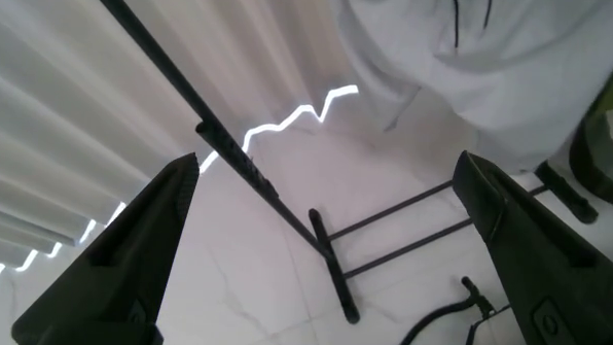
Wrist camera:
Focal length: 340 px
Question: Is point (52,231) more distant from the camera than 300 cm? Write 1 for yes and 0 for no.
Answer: 0

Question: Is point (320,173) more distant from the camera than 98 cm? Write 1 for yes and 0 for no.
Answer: 1

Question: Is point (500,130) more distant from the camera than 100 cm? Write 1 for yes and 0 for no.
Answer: 0

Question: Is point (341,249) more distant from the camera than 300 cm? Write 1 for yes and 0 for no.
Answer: 0

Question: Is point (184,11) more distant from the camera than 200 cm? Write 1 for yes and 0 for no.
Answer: 0

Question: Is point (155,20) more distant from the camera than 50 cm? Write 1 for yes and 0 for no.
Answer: 1

